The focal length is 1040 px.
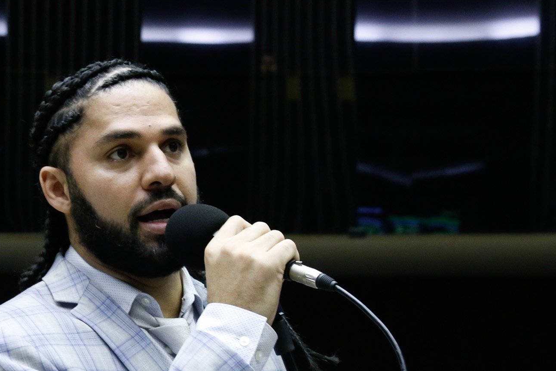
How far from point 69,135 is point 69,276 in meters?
0.18

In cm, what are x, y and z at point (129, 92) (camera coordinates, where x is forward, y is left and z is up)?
(132, 19, 12)

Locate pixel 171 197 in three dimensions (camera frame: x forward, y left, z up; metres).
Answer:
(1.28, 0.13, -0.02)

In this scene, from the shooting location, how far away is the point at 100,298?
4.18ft

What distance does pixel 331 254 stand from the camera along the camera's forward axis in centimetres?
976

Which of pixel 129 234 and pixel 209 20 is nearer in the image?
pixel 129 234

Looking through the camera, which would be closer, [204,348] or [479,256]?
[204,348]

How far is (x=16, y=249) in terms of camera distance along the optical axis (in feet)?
30.7

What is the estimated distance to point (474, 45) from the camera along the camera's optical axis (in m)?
9.23

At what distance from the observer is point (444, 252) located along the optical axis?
9840mm

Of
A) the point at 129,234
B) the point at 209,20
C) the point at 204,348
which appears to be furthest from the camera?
the point at 209,20

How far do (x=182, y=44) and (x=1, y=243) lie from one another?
2420 mm

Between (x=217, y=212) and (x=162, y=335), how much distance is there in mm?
203

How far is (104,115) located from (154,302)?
0.80 feet

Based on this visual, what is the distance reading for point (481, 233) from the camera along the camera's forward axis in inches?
373

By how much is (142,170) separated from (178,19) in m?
8.03

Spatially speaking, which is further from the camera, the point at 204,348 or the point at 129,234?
the point at 129,234

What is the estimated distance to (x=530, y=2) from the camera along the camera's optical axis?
9.22 m

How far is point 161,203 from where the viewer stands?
4.15ft

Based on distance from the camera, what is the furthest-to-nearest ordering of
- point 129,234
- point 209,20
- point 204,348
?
point 209,20 > point 129,234 > point 204,348

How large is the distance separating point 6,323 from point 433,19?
843 cm

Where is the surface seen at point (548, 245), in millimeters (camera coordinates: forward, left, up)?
(9669, -2436, -552)

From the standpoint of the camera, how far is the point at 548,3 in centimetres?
921
